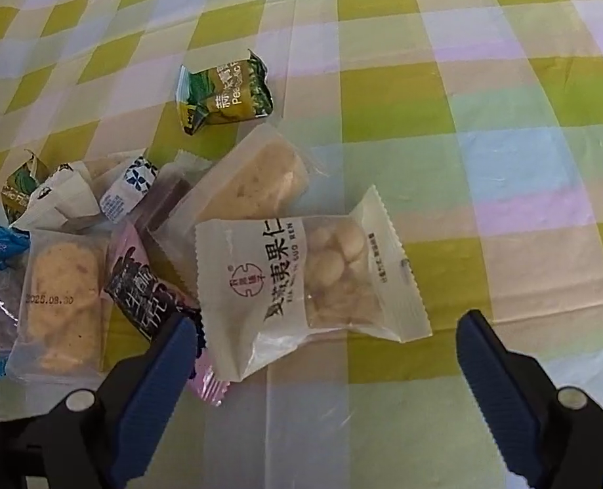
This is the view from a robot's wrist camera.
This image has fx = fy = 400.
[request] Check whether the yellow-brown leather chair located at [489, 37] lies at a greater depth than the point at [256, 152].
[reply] no yellow-brown leather chair in view
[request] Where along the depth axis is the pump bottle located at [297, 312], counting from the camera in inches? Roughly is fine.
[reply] no pump bottle in view
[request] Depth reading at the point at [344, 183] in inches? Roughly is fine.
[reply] 7
